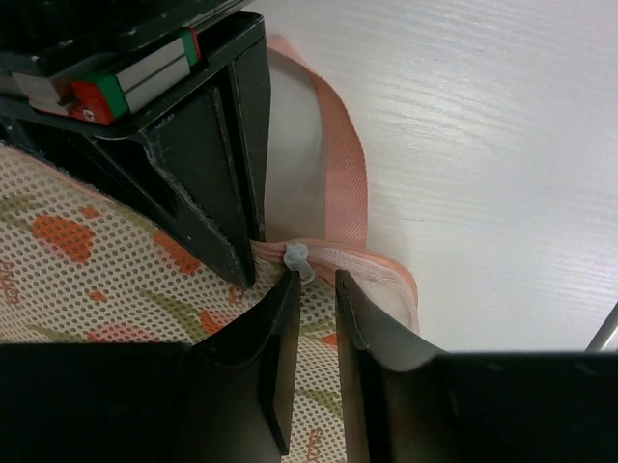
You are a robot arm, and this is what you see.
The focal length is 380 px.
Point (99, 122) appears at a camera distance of 68 mm.
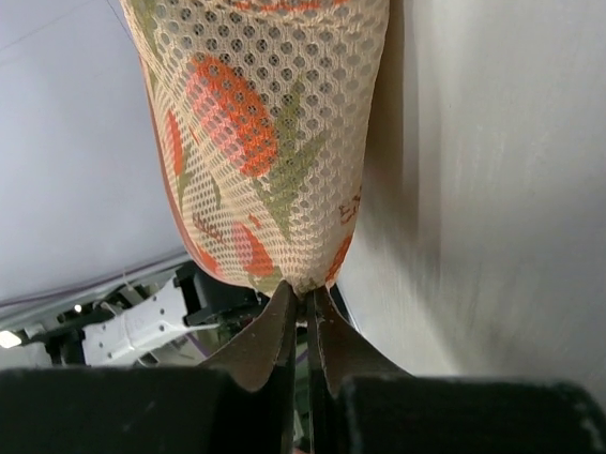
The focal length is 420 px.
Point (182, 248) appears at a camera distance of 860 mm.
